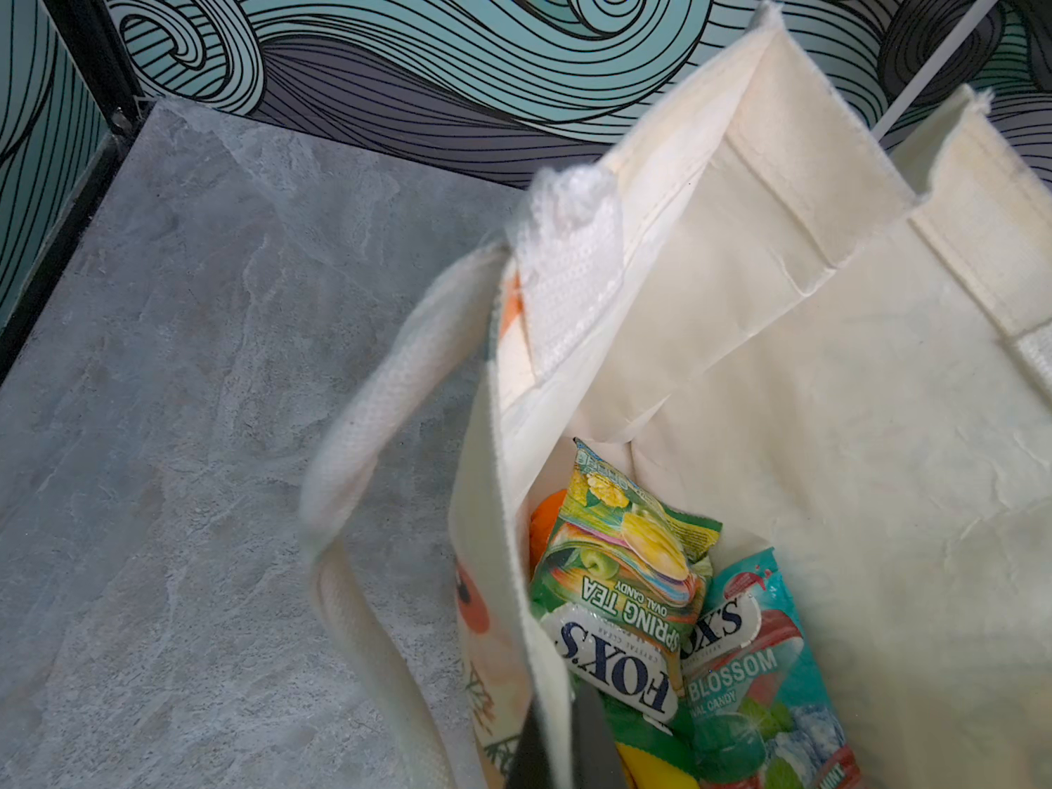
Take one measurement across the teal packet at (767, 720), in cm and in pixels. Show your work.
True span ≈ 7.9 cm
Endpoints: (693, 751), (827, 696)
Span in the image = √((827 - 693)² + (751 - 696)²) = 145 px
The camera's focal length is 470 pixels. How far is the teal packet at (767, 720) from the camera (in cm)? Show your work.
Depth = focal length × true span / span in the image = 470 × 7.9 / 145 = 25.6 cm
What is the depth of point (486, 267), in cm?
8.2
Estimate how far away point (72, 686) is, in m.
0.26
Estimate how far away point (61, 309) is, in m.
0.34
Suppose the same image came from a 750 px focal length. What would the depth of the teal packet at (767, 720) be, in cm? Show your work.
Depth = focal length × true span / span in the image = 750 × 7.9 / 145 = 40.9 cm
